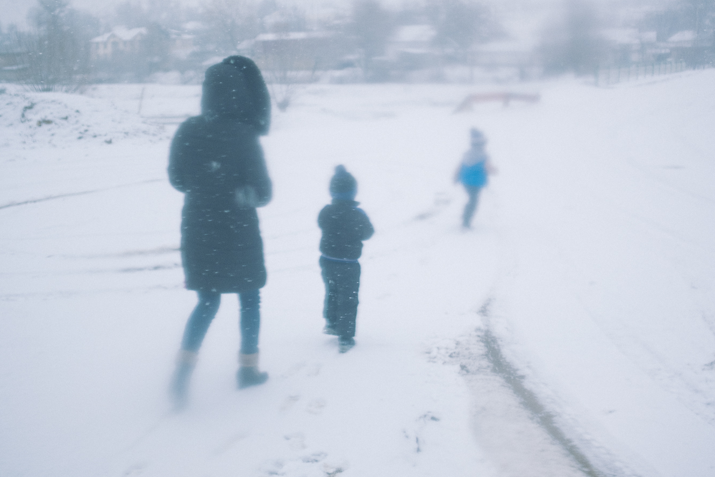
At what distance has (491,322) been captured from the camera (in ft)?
11.1

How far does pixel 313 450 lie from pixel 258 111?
4.96 ft

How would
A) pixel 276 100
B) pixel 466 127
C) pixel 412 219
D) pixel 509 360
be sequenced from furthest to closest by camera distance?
pixel 276 100 > pixel 466 127 > pixel 412 219 > pixel 509 360

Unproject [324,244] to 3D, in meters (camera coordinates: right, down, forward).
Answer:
(-0.20, 0.04, 2.94)

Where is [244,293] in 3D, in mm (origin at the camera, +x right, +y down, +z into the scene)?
(-540, 262, 2325)

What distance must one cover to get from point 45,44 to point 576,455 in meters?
23.2

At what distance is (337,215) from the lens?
9.42ft

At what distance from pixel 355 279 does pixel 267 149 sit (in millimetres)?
11010

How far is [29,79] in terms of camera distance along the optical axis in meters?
19.2

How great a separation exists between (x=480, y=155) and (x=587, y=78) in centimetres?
871

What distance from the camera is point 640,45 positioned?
1164 centimetres

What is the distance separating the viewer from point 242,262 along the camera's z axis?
88.6 inches

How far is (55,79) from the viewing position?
63.7ft

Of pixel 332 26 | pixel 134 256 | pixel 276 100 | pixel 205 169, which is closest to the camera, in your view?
pixel 205 169

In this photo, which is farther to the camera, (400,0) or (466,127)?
(400,0)

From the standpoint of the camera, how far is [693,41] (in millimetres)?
11031

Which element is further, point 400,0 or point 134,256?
point 400,0

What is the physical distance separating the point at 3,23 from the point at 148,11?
33.8 feet

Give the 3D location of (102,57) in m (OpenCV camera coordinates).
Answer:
(-11.47, -8.14, 21.40)

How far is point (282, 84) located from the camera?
803 inches

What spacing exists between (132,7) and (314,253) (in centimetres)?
2530

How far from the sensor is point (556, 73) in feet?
35.7

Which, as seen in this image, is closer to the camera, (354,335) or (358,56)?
(354,335)
